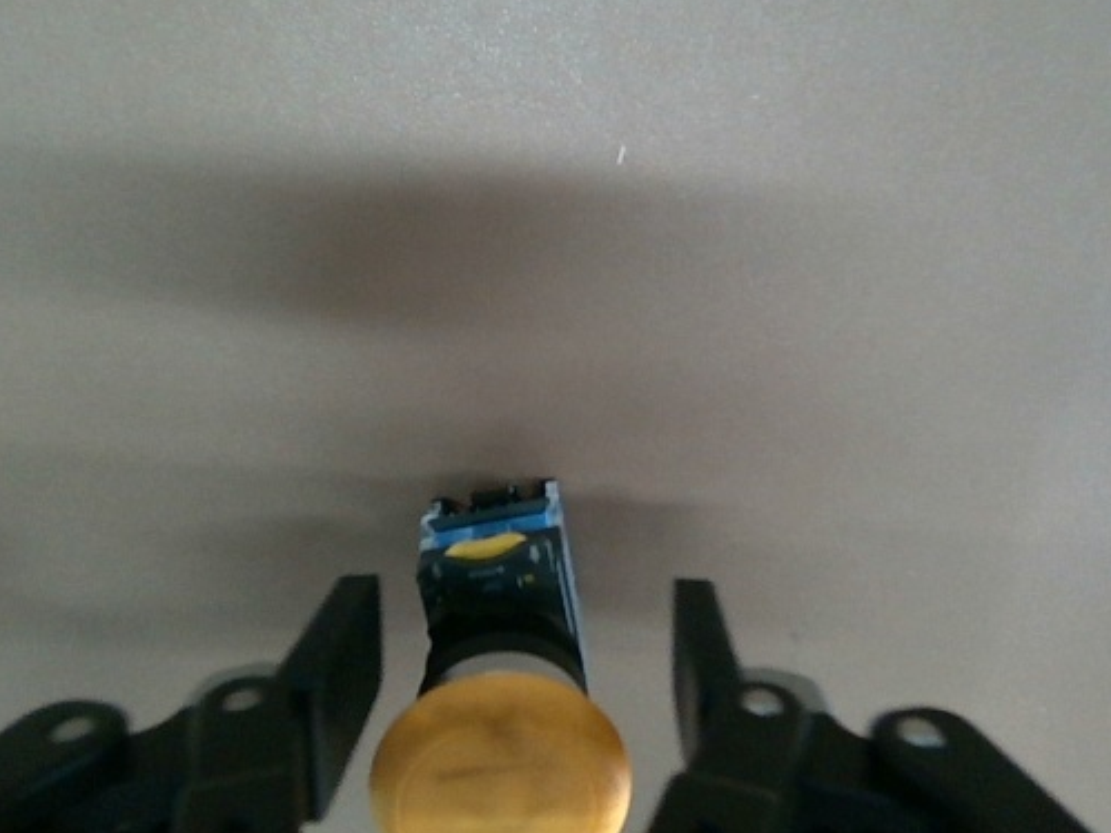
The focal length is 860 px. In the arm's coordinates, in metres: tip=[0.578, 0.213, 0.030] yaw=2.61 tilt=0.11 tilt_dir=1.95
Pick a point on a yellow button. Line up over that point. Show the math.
Yellow button: pixel (504, 758)
Going straight down, the gripper lands at: (532, 626)
Error right in the picture ≈ -0.005 m
Error up in the picture ≈ 0.005 m, ignoring height (the point only appears below the landing spot because of the viewpoint)
Picture right, in the arm's axes = (cos(yaw), sin(yaw)) = (cos(2.61), sin(2.61)) = (-0.862, 0.507)
Picture up, in the arm's axes = (-sin(yaw), cos(yaw)) = (-0.507, -0.862)
Move = error right × picture right + error up × picture up = -0.005 × (-0.862, 0.507) + 0.005 × (-0.507, -0.862) = (0.002, -0.007) m
New position = tip + move = (0.578, 0.213) + (0.002, -0.007) = (0.580, 0.206) m
Length of the move = √(0.002² + (-0.007)²) = 0.007 m
Lined up already (within 0.02 m)? 0.007 < 0.02, so yes
